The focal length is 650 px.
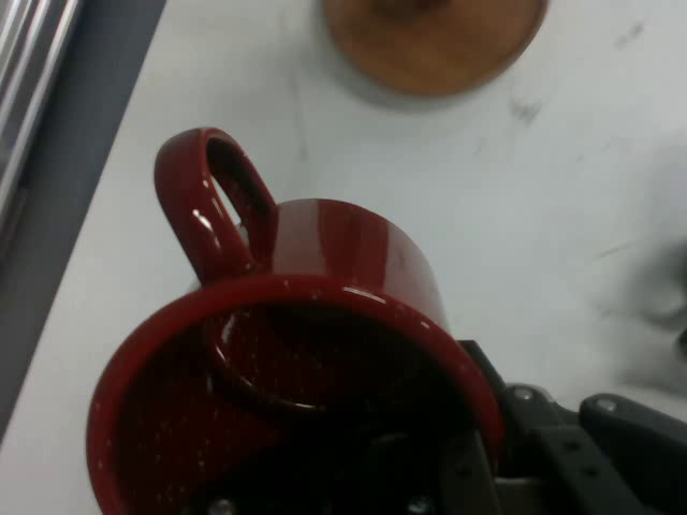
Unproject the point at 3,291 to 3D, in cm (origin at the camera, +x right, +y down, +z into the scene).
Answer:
(-29.0, 2.9, 55.8)

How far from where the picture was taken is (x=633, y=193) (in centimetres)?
39.9

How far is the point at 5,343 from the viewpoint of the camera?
0.538m

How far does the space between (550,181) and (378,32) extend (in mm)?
149

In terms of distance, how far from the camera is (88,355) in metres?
0.456

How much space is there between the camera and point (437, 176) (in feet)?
1.389

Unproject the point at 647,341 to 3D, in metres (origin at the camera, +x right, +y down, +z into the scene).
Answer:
(0.181, 0.051, 0.390)

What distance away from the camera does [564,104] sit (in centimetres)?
41.3

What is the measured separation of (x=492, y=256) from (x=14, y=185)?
39.0cm

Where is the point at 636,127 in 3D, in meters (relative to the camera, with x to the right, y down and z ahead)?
(0.179, -0.080, 0.403)

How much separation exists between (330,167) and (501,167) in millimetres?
112

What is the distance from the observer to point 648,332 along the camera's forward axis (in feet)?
1.281

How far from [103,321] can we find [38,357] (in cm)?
5.5

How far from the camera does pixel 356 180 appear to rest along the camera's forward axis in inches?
17.02

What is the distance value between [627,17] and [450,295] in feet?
0.680

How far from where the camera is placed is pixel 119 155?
1.511 feet

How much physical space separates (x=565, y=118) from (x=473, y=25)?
0.084 metres

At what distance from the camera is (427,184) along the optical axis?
42.4 centimetres
